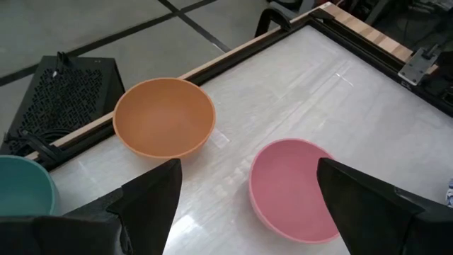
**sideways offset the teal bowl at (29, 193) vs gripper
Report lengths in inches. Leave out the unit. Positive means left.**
11.1

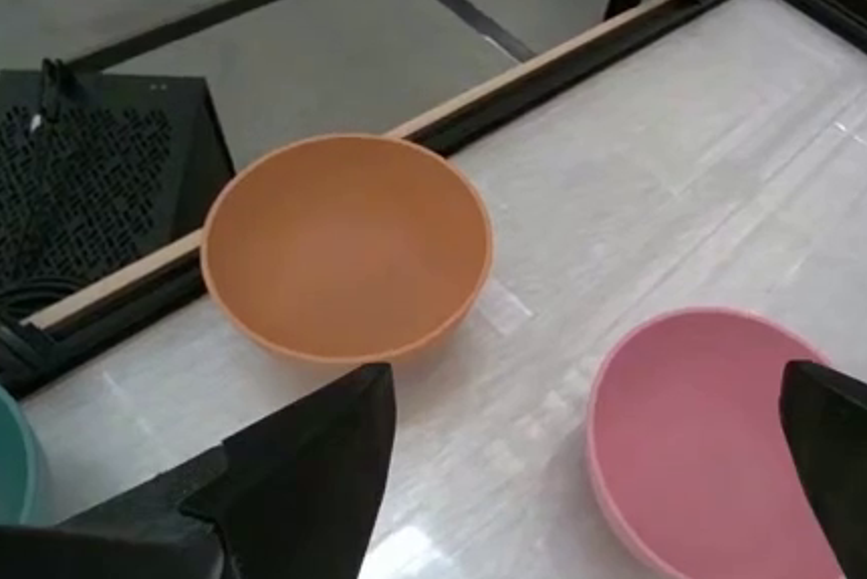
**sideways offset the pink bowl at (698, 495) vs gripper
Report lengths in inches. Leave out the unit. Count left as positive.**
-3.2

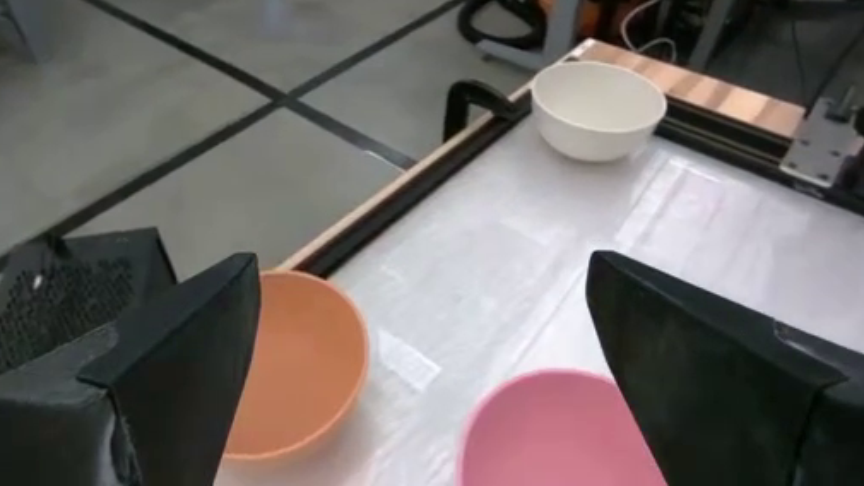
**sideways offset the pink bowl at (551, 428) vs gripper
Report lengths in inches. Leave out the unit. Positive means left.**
-4.4

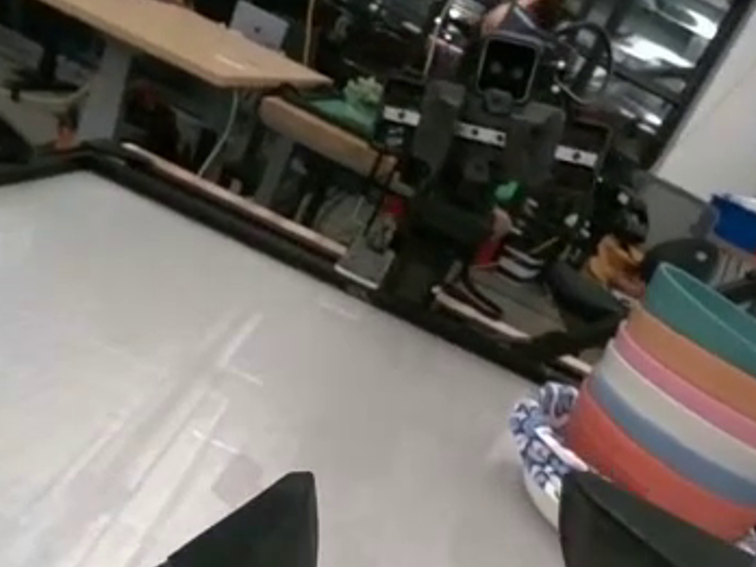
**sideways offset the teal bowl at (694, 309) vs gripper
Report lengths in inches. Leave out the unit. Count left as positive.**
-7.7

